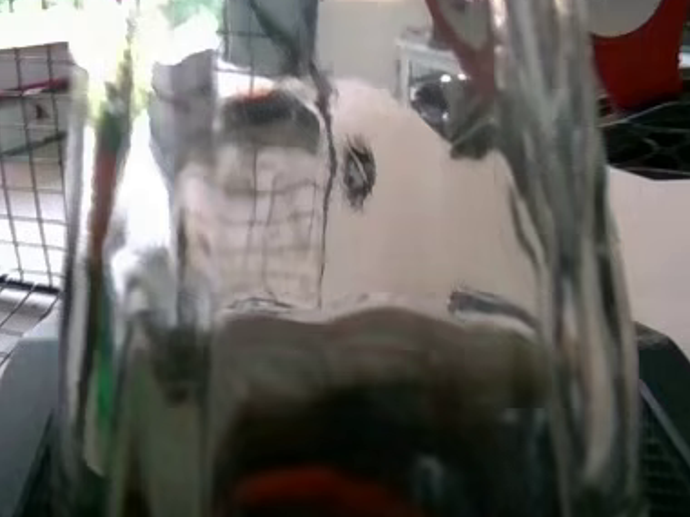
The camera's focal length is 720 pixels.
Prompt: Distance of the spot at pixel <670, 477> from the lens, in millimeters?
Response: It's 67 millimeters away.

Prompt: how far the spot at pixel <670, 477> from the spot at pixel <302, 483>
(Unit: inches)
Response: About 1.3 inches, straight-line.

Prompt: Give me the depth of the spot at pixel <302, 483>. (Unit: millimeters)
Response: Roughly 63 millimeters from the viewpoint.

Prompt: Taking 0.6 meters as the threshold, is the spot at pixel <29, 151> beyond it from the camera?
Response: Nope

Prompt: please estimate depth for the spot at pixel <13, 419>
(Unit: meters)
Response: Estimated at 0.064 meters.

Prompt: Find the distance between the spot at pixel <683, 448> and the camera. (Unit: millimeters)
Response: Depth: 68 millimeters.

